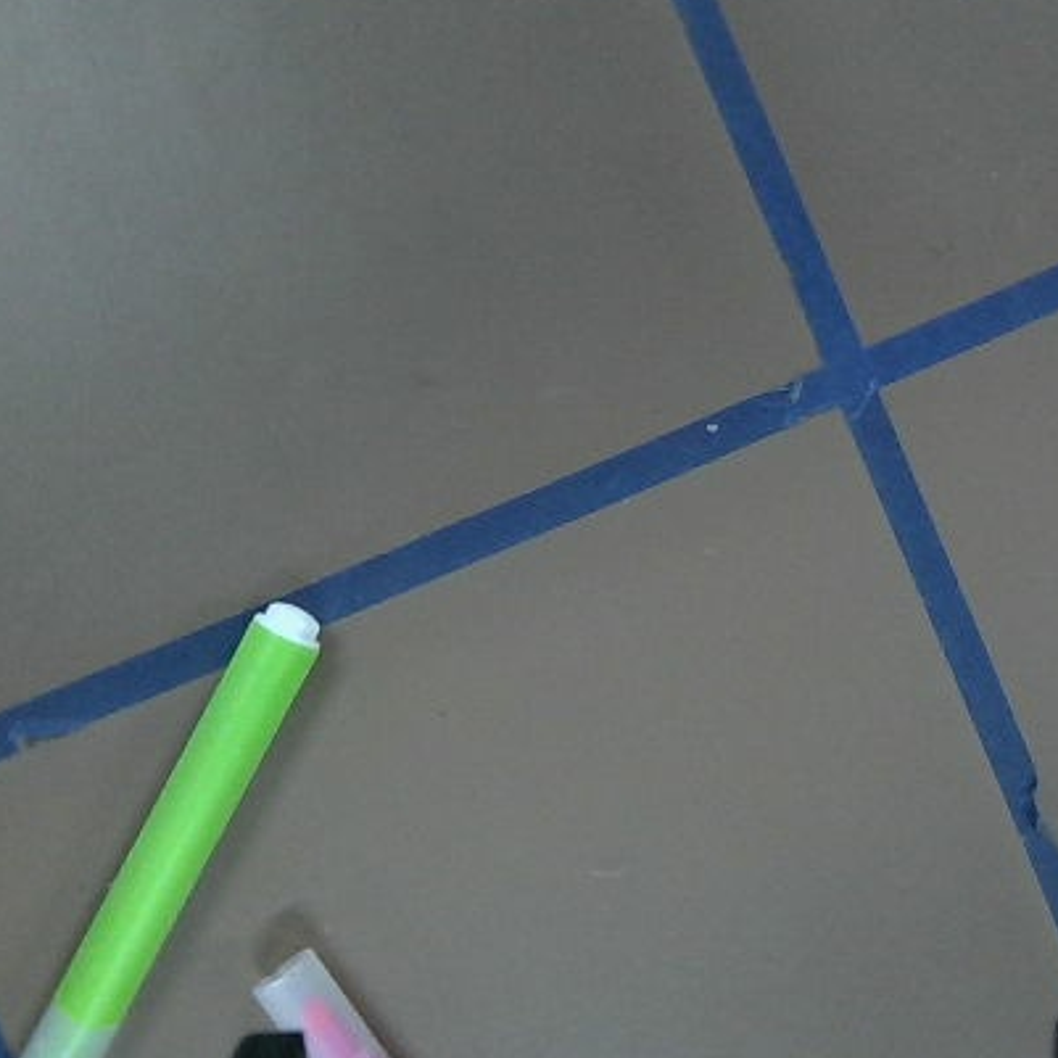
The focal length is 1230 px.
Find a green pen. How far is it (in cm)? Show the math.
Location: (270, 666)
Edge pixels: (119, 874), (180, 906)
Size in pixels = √((180 - 119)² + (906 - 874)²) = 69 px
True size ≈ 1.4 cm
Depth = focal length × true size / size in pixels = 1230 × 1.4 / 69 = 25.0 cm
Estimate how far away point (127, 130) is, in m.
0.269
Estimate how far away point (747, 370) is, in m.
0.284
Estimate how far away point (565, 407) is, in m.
0.280
